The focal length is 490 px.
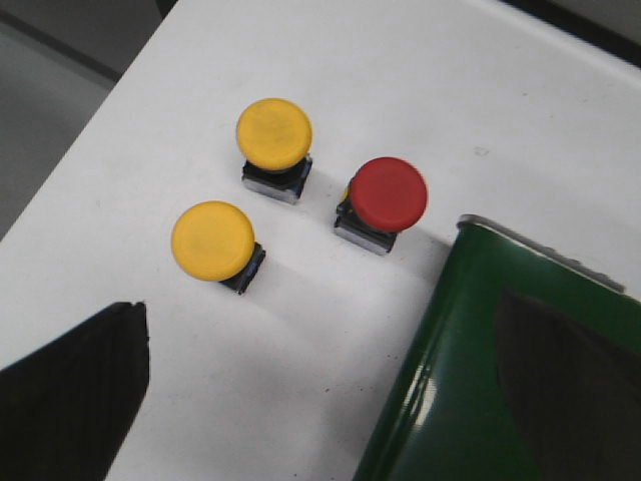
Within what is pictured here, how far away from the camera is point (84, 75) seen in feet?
3.70

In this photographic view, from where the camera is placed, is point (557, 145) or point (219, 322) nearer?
point (219, 322)

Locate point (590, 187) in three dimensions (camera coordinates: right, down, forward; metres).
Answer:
(0.177, -0.020, 0.326)

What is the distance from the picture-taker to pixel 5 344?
0.28 meters

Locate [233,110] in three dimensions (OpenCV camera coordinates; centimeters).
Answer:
(-5.8, -7.1, 32.6)

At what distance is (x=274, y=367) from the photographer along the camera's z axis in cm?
28.7

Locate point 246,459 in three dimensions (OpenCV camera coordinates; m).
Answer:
(-0.041, 0.133, 0.274)

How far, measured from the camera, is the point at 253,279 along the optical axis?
300mm

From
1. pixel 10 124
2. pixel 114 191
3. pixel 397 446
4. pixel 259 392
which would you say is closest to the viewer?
pixel 397 446

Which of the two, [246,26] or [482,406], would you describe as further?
[246,26]

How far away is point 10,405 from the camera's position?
62 mm

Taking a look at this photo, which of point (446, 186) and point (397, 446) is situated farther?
point (446, 186)

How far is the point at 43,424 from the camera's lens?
66 mm

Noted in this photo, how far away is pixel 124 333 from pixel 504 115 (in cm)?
30.8

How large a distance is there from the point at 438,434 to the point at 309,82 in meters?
0.23

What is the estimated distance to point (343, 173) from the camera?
319 mm

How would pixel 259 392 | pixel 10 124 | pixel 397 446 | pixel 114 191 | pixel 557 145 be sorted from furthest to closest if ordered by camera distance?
pixel 10 124
pixel 557 145
pixel 114 191
pixel 259 392
pixel 397 446

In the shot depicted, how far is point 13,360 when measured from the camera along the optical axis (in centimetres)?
27.9

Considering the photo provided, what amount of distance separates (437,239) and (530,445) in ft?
0.74

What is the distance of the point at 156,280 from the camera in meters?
0.29

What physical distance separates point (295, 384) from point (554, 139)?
9.16 inches

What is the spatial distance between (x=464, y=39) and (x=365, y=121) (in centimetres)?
9.7

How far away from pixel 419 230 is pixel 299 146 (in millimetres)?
109
